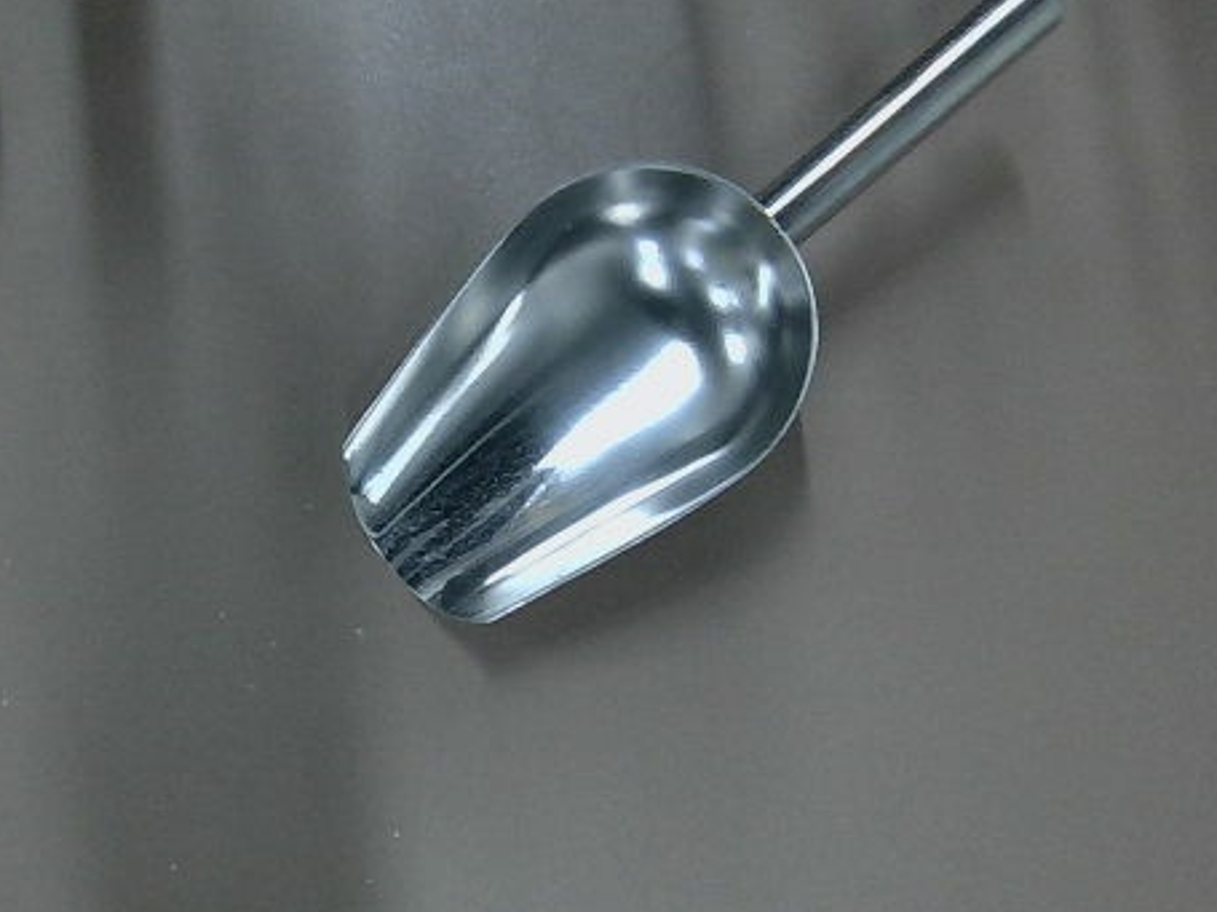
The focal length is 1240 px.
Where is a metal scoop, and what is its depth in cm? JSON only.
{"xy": [616, 367], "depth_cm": 35.4}
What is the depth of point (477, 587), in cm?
36.3
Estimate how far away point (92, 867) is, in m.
0.384
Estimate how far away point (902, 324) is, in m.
0.377
